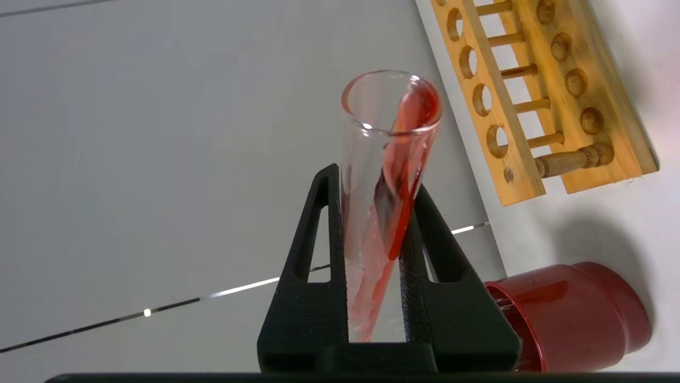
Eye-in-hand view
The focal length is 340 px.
[request] depth check: the red cup at x=574, y=314 vs the surface at x=150, y=268, which is farther
[reply] The surface at x=150, y=268.
[request] How far does the surface at x=55, y=29 lie from the point of view of this shot, in m? No need to be exact.
[reply] About 0.44 m.
[request] Estimate the camera's range to the surface at x=516, y=117. (Unit: m) No need to be exact.
[reply] About 0.21 m.
[request] which one closer to camera, the surface at x=602, y=274 or the surface at x=258, y=148?
[reply] The surface at x=602, y=274.
[request] What distance separates the surface at x=553, y=224 from the camera, in m? No need to be exact.
[reply] About 0.31 m.
